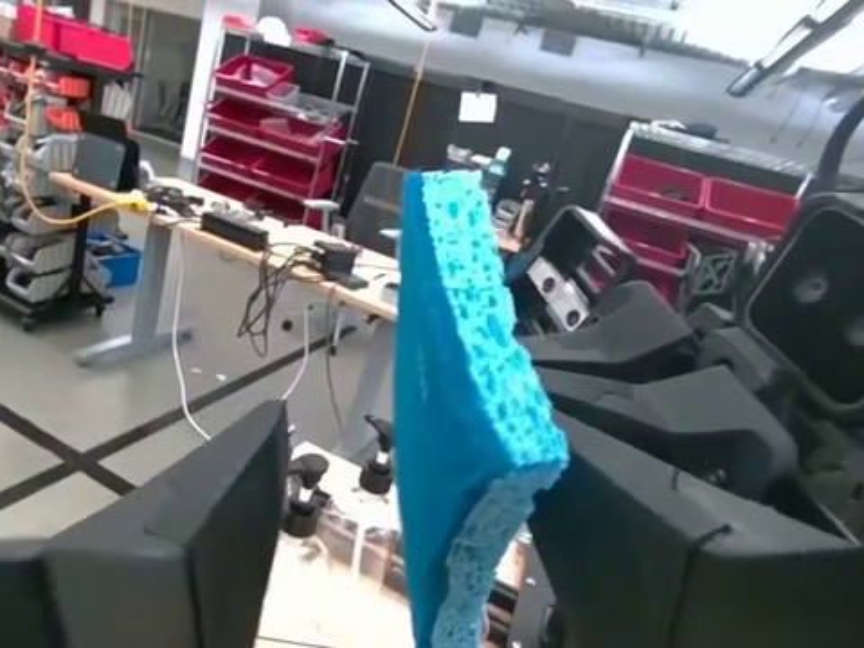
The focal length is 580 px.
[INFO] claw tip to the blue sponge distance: 3.5 cm
